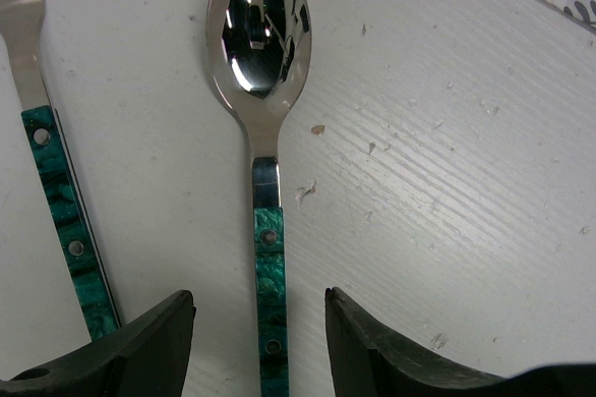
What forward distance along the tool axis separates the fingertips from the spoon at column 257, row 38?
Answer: 0.074m
